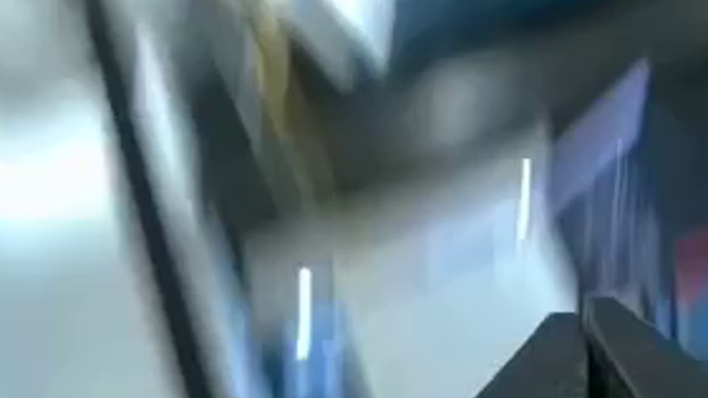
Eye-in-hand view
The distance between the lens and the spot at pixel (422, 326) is 2.84m.
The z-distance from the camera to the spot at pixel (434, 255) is 2.88m.
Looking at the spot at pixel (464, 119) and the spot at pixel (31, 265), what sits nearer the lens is the spot at pixel (31, 265).
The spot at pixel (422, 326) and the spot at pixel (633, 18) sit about 1.37m from each other.
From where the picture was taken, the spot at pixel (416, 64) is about 3.06m away.
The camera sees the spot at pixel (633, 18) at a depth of 2.91m.
